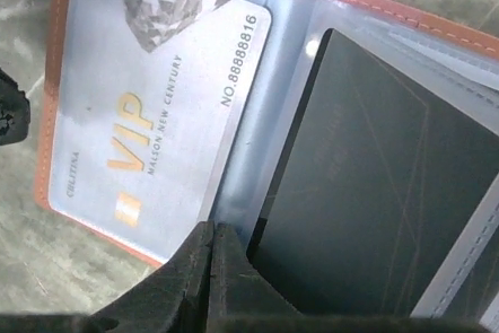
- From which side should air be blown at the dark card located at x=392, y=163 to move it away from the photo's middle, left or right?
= left
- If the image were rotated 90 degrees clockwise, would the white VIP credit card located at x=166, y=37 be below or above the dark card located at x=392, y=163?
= above
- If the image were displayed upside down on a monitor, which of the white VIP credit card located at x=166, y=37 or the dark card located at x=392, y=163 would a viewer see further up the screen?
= the dark card
